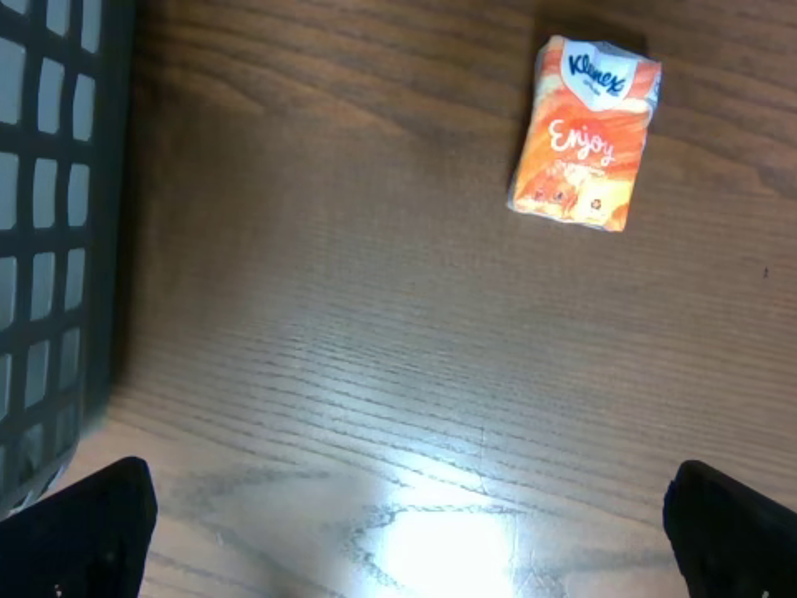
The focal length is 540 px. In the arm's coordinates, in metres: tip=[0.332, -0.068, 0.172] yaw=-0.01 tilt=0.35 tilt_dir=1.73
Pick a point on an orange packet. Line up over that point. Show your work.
Orange packet: pixel (595, 80)
Spot straight below the gripper: (426, 325)
Offset right in the picture ≈ 0.071 m
Offset up in the picture ≈ 0.112 m
Picture right, in the arm's axes = (cos(yaw), sin(yaw)) = (cos(-0.01), sin(-0.01)) = (1.000, -0.010)
Picture up, in the arm's axes = (-sin(yaw), cos(yaw)) = (0.010, 1.000)
Move = offset right × picture right + offset up × picture up = 0.071 × (1.000, -0.010) + 0.112 × (0.010, 1.000) = (0.072, 0.111) m
Target = tip + move = (0.332, -0.068) + (0.072, 0.111) = (0.404, 0.043) m
Length of the move = √(0.072² + 0.111²) = 0.132 m
Lined up before moving (within 0.02 m)? 0.132 ≥ 0.02, so no
